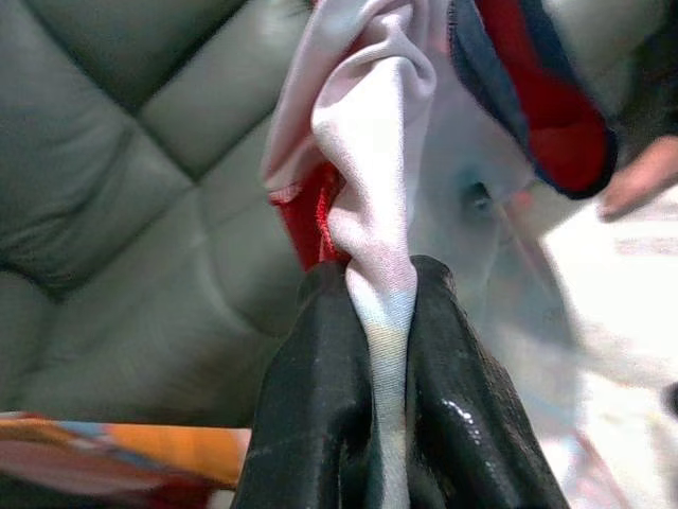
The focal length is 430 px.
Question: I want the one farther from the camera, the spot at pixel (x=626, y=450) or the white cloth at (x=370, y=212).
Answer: spot at pixel (x=626, y=450)

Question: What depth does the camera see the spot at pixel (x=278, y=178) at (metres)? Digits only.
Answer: 0.126

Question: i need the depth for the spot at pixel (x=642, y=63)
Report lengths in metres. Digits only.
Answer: 0.856

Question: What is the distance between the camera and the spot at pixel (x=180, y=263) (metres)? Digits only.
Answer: 0.873

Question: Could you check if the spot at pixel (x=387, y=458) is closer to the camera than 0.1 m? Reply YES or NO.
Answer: YES

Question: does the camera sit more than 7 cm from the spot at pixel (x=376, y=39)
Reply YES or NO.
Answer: YES

